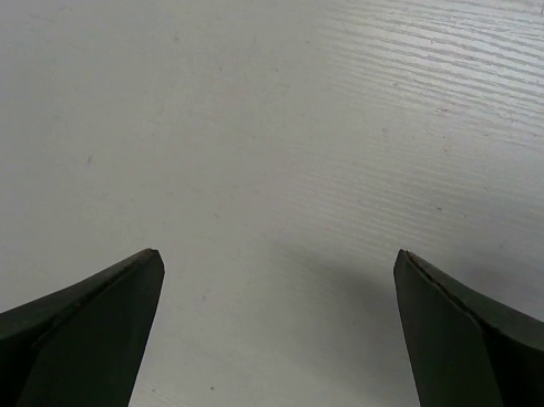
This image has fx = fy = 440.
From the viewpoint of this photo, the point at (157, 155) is 12.5 in away.
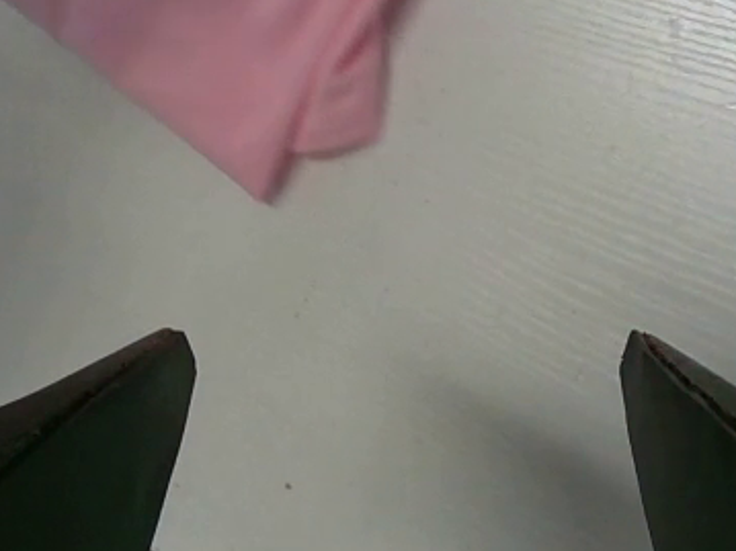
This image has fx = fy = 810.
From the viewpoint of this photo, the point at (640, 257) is 9.7 in away.
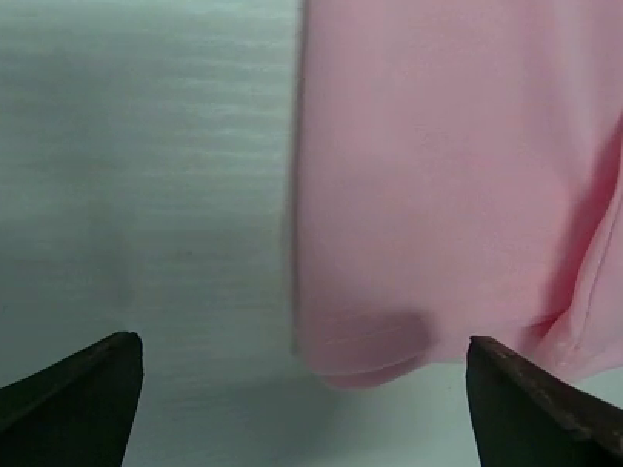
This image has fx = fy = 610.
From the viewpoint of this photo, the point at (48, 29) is 4.9 in away.
